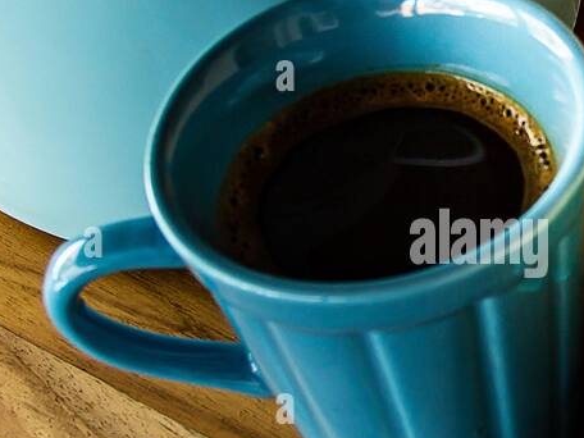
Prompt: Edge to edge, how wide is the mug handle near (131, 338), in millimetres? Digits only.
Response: 24

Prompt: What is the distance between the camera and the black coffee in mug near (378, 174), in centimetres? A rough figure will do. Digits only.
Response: 35

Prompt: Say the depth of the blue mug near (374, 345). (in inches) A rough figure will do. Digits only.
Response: 13

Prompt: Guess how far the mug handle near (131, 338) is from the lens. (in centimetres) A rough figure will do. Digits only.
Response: 36

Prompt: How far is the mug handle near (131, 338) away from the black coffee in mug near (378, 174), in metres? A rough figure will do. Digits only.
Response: 0.06

